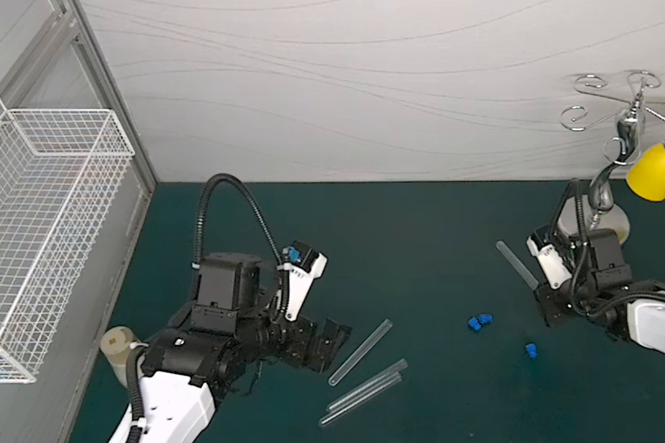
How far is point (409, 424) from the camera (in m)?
0.90
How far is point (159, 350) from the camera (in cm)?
55.0
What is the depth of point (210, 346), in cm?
55.3
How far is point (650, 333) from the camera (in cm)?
65.6
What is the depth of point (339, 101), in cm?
110.1
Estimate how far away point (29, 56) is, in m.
0.85
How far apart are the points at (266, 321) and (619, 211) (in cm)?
78.9
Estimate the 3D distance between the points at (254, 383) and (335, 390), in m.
0.26
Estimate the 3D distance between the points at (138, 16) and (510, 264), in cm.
76.9
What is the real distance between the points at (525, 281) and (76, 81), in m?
0.85
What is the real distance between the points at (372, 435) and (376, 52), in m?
0.65
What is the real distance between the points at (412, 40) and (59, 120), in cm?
56.2
